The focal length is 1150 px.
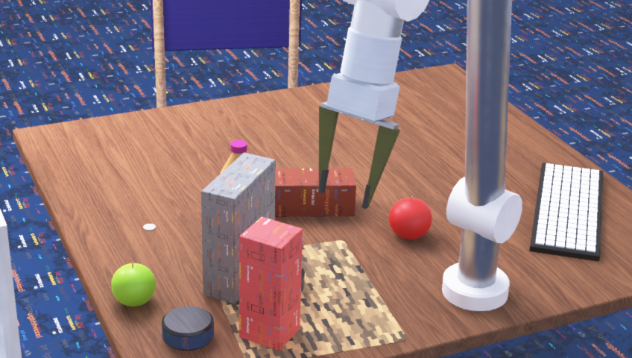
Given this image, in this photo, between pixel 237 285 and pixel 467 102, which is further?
pixel 237 285

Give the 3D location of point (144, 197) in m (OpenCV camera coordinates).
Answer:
(-0.346, 0.037, 2.313)

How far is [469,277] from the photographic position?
6.527 feet

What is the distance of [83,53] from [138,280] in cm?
314.9

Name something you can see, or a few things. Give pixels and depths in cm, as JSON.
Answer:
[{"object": "can", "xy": [188, 328], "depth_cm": 186.2}, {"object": "box", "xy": [306, 197], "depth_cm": 224.2}]

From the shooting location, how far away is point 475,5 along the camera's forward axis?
1.716 meters

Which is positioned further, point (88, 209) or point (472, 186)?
point (88, 209)

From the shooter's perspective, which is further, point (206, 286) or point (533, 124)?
point (533, 124)

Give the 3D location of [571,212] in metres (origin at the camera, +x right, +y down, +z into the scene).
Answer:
(0.506, 0.067, 2.274)

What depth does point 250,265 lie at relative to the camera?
5.985ft

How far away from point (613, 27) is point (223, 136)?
3313 millimetres

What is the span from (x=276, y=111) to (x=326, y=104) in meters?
1.116

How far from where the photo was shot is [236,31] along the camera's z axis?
10.579ft

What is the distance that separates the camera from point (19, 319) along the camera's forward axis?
319.5 cm

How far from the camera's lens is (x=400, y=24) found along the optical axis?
4.969 ft

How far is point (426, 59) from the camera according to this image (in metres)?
4.983

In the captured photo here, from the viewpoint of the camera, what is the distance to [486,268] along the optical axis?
1975mm

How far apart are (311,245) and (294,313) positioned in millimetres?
294
